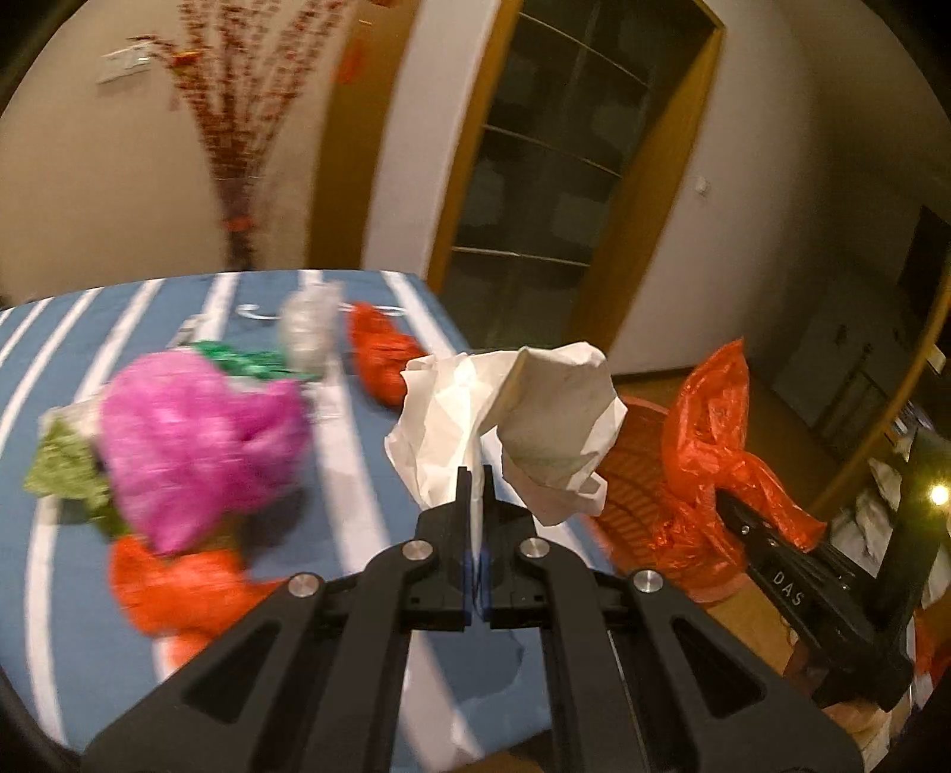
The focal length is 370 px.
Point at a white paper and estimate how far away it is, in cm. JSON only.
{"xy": [553, 404], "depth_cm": 11.7}
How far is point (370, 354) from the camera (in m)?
0.30
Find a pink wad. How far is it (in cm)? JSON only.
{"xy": [193, 449], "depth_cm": 15.0}
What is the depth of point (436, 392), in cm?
12.6
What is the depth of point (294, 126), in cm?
62.5
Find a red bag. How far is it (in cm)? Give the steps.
Position in the image: (384, 350)
Opposite edges: (361, 377), (398, 331)
Size in the image = √((398 - 361)² + (377 - 331)²) = 59 px
Physical size ≈ 5.3 cm
Depth = focal length · physical size / size in the image = 370 · 5.3 / 59 = 33.2 cm
